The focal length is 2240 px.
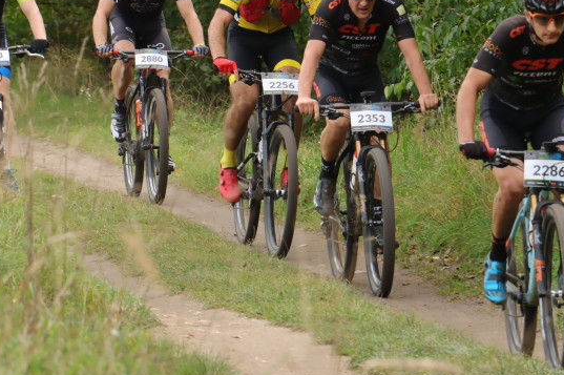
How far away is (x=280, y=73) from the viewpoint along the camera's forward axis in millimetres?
17713

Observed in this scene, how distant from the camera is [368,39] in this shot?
16.4m

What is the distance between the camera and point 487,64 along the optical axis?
1305 cm

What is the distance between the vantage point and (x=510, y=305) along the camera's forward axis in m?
13.1

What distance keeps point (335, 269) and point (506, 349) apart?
12.2ft

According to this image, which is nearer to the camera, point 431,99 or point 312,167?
point 431,99

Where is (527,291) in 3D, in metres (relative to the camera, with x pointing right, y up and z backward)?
(1.39, -0.59, -12.60)

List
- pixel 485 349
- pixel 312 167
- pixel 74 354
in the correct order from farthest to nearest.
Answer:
pixel 312 167
pixel 485 349
pixel 74 354

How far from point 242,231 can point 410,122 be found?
5079 mm

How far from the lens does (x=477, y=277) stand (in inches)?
657

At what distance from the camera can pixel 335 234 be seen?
16922 millimetres

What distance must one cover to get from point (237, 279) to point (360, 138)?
5.19 feet

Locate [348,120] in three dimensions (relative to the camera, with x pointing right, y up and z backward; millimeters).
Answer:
(484, 492, -16382)

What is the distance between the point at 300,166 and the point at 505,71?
1032cm

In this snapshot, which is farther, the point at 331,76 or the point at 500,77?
the point at 331,76

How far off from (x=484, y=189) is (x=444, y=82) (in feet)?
13.8

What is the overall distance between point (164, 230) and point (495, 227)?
5.07 metres

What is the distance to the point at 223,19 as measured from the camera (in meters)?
18.0

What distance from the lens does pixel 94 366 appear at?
23.5ft

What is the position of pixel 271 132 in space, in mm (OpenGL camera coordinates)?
(-85, 441, -18078)

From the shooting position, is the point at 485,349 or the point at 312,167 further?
the point at 312,167

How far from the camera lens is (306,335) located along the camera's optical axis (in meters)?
12.8

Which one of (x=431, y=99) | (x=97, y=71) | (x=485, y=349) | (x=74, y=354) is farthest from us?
(x=97, y=71)
